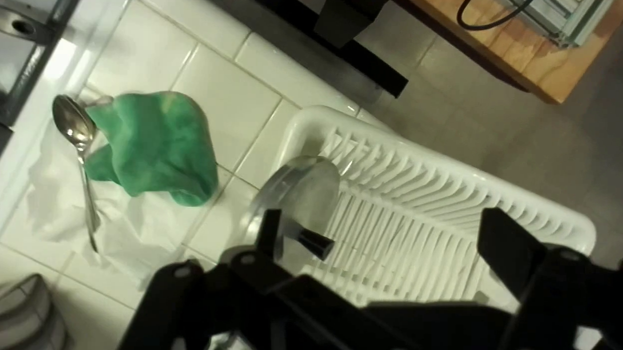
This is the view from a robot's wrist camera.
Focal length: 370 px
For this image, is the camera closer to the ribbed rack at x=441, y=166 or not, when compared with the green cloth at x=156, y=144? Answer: yes
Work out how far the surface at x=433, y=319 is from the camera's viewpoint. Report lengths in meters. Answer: about 0.090 m
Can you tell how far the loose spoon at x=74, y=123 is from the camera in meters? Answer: about 0.413 m
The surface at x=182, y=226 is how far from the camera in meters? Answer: about 0.461 m
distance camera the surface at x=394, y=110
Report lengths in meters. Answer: about 1.474 m
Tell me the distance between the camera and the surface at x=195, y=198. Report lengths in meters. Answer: about 0.442 m
